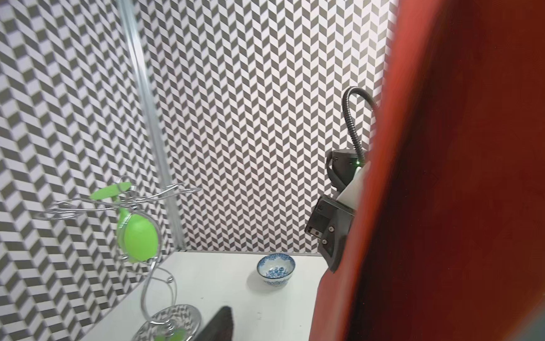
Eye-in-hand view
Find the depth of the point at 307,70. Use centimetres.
69.5
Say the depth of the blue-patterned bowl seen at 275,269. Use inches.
25.8
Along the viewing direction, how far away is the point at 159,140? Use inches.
32.3
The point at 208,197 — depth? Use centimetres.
85.8
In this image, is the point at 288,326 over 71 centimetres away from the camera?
no
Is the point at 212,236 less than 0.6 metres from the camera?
no
